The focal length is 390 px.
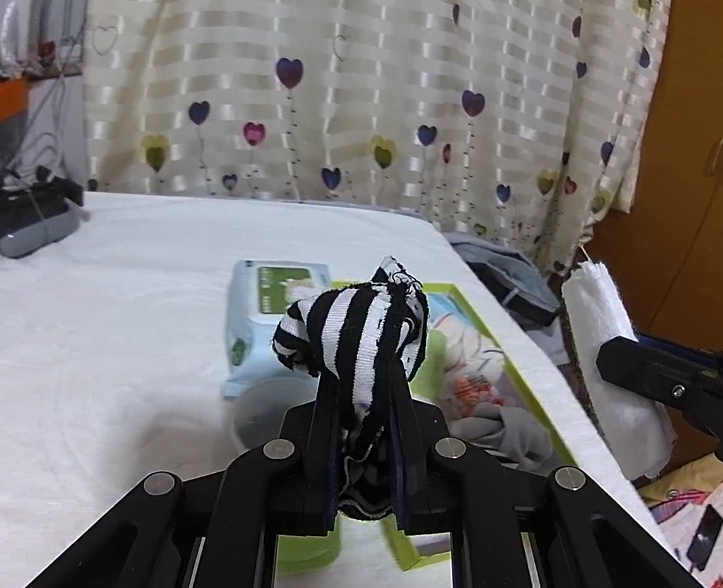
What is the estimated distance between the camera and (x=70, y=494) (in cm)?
18.4

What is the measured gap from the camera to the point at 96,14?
1.289 ft

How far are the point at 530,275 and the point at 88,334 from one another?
33.00 inches

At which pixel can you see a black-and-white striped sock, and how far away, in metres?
(353, 328), 0.099 metres

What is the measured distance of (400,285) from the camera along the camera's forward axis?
0.12m

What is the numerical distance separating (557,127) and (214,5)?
0.84 metres

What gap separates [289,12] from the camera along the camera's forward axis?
58.6 centimetres

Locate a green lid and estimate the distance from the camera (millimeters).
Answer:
(305, 551), 163 millimeters

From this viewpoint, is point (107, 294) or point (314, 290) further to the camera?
point (107, 294)

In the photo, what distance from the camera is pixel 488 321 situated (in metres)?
0.45

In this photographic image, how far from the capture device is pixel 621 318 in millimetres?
138

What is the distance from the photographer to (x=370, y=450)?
3.87 inches

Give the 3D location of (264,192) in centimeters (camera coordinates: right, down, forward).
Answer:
(-20.6, -21.3, 79.0)

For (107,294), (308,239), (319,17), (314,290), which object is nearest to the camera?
(314,290)

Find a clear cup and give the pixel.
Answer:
[257, 414]

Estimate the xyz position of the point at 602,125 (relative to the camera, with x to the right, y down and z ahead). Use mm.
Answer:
(617, -418, 783)

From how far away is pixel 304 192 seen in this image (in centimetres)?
81.4

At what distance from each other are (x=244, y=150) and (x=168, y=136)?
0.516 feet

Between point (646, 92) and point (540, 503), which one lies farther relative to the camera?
point (646, 92)

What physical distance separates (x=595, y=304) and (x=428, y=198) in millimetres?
791
